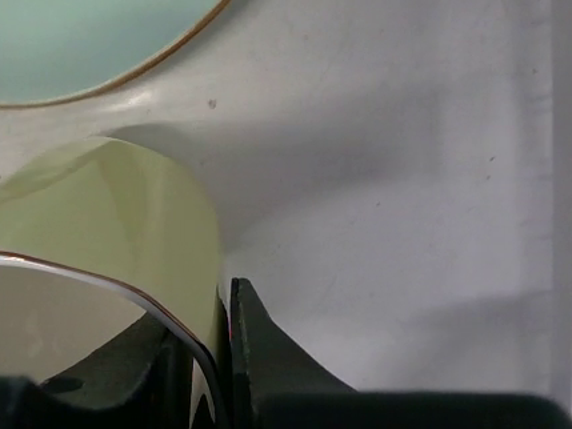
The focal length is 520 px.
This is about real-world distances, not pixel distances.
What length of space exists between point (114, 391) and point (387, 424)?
0.160 ft

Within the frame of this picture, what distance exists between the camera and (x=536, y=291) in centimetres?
23.4

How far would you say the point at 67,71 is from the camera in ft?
0.555

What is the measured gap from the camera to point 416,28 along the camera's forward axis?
189 millimetres

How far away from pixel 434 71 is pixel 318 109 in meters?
0.044

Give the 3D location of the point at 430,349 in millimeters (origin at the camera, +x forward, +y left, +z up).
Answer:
(241, -65, -61)

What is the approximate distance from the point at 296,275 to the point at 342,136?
0.061 meters

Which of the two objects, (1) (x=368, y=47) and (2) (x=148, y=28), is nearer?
(2) (x=148, y=28)

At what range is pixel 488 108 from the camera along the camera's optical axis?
0.202m

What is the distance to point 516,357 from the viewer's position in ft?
0.809

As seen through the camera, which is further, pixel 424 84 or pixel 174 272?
pixel 424 84

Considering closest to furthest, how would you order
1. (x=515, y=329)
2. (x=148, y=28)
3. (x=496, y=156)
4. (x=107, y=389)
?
(x=107, y=389), (x=148, y=28), (x=496, y=156), (x=515, y=329)

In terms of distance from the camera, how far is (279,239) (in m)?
0.215

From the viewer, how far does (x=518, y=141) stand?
208 millimetres

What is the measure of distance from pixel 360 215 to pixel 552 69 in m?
0.086

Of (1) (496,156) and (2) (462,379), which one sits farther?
(2) (462,379)

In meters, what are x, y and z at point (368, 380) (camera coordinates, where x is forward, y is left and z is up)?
(0.246, -0.038, -0.077)

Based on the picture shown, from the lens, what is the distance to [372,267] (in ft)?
0.732

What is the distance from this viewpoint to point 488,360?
0.246 meters

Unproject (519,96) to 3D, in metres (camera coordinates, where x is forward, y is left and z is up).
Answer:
(0.201, -0.085, 0.043)

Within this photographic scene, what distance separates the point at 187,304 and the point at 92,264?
0.85 inches

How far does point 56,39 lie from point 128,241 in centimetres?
9.9

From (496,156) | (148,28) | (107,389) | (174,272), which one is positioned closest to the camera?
(107,389)
